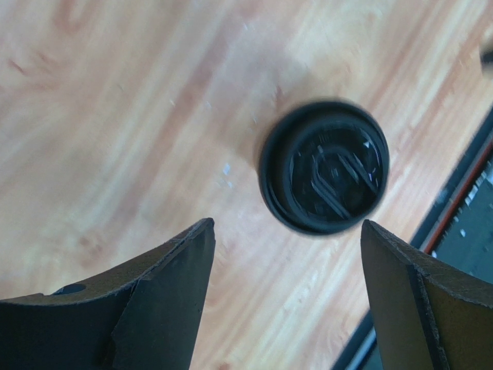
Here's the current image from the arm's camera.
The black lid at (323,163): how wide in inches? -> 3.2
